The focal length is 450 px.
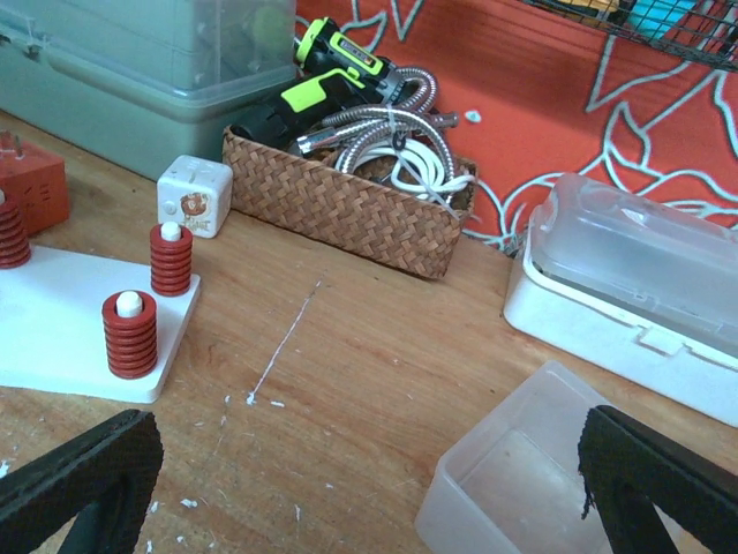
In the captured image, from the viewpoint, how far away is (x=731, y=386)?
1.310 ft

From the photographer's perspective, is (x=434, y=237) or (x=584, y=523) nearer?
(x=584, y=523)

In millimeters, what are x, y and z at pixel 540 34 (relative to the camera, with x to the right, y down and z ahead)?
(193, -265, 488)

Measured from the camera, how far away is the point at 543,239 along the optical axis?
42.5 cm

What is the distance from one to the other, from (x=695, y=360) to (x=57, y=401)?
506mm

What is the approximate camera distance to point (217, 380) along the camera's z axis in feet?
1.05

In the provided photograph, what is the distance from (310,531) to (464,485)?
11.1 centimetres

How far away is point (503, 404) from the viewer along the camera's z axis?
28.6 cm

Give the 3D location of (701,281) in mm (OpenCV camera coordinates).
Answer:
(284, 5, 374)

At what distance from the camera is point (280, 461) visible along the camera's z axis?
0.29m

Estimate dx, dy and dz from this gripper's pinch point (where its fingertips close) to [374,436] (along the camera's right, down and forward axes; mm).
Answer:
(6, 83, 224)

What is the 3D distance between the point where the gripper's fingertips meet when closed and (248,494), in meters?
0.21

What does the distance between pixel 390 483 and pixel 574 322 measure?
24.2cm

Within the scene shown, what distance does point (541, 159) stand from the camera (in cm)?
55.0

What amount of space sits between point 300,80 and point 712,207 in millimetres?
483

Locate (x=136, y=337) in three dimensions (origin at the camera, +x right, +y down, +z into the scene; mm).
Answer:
(-138, 38, 268)

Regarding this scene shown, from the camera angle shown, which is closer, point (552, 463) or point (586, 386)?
point (586, 386)

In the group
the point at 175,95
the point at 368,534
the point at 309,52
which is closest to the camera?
the point at 368,534

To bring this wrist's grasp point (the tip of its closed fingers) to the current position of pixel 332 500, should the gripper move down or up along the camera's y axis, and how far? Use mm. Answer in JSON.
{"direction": "down", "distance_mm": 107}

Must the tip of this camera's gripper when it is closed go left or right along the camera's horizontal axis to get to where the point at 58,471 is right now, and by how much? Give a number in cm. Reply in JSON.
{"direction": "left", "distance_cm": 4.8}

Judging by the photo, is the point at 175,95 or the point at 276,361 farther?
the point at 175,95

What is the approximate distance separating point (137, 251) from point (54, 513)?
37.8 centimetres

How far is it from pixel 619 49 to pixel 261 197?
409mm

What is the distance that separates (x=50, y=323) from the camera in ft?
1.00

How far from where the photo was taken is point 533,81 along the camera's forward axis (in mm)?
513

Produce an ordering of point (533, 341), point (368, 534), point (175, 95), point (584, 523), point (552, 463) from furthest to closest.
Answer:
1. point (533, 341)
2. point (175, 95)
3. point (552, 463)
4. point (584, 523)
5. point (368, 534)

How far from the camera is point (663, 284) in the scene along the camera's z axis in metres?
0.38
